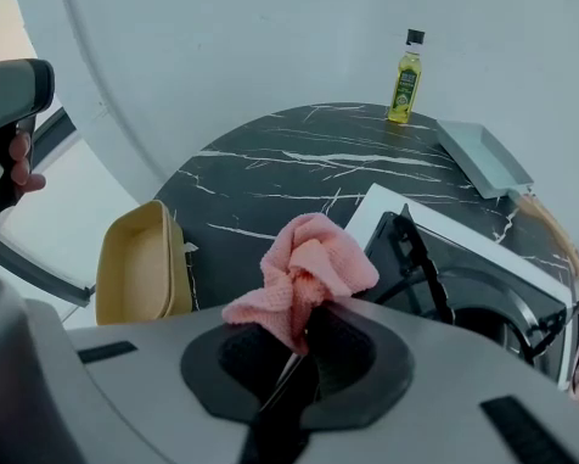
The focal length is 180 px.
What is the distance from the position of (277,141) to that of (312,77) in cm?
56.4

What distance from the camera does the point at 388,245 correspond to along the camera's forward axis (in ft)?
0.414

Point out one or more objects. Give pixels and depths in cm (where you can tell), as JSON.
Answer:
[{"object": "cloth", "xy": [303, 266], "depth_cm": 9.8}, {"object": "yellow tray", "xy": [141, 263], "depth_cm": 23.2}, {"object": "stove", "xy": [476, 281]}]

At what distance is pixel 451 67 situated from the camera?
1.044 ft

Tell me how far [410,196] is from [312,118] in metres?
0.291

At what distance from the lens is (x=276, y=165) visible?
0.310 meters

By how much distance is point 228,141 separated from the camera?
373 mm

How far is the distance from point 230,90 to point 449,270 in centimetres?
72.6

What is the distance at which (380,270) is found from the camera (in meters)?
0.118

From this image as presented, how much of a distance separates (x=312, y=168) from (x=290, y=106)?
58.2 centimetres

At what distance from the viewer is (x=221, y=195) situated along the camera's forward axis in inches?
11.46

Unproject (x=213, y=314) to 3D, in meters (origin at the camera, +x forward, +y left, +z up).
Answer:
(0.083, 0.036, -0.039)

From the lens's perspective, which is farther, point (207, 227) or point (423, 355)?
point (207, 227)

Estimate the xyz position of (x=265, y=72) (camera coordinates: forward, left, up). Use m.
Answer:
(0.519, 0.100, 0.572)

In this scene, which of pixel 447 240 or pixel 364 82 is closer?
pixel 447 240

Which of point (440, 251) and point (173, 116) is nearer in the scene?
point (440, 251)

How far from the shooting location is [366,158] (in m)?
0.291

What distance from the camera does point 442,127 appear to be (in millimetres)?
264
